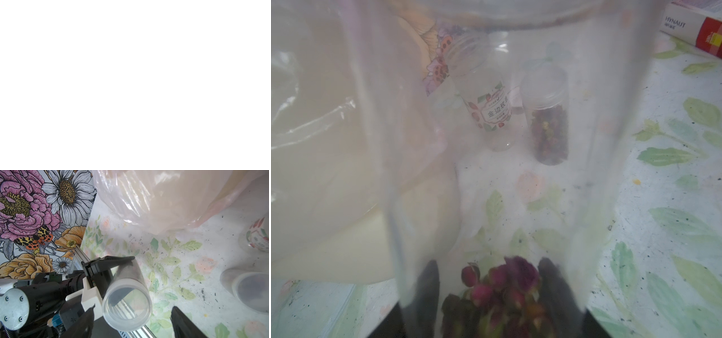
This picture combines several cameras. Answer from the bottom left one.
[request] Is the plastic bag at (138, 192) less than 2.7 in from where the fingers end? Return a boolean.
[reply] False
